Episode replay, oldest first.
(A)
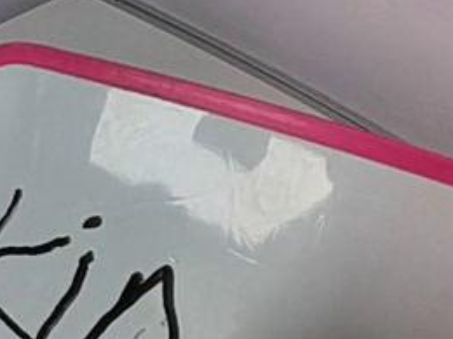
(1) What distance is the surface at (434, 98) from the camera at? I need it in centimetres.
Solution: 51.3 cm
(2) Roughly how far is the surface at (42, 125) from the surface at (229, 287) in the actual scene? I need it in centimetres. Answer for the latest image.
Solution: 6.3 cm
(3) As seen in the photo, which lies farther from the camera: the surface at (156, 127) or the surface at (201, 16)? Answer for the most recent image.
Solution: The surface at (201, 16)
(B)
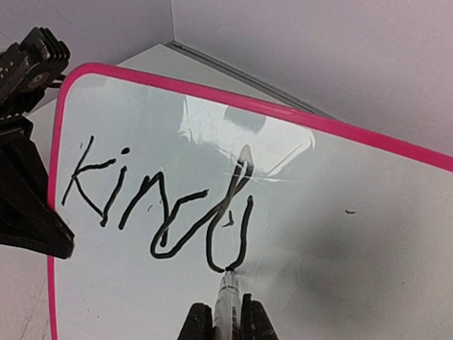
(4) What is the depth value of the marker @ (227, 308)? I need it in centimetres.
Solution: 8.8 cm
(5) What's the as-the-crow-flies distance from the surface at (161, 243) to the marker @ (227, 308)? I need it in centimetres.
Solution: 8.5 cm
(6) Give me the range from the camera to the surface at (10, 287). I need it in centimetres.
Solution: 32.2 cm
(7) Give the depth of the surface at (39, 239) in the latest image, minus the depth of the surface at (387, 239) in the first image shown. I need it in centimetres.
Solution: 5.1 cm
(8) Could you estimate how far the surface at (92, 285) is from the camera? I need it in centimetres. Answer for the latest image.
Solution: 19.0 cm
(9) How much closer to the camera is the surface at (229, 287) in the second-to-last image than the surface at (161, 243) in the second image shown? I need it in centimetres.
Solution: 2.3 cm
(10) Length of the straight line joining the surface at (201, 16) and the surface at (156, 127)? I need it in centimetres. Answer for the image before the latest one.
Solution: 53.9 cm
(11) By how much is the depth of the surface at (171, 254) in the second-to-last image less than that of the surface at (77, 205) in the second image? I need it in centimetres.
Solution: 3.6 cm
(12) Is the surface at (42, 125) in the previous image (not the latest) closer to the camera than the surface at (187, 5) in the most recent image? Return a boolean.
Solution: True
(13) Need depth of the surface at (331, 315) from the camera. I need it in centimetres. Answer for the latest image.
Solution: 14.3 cm
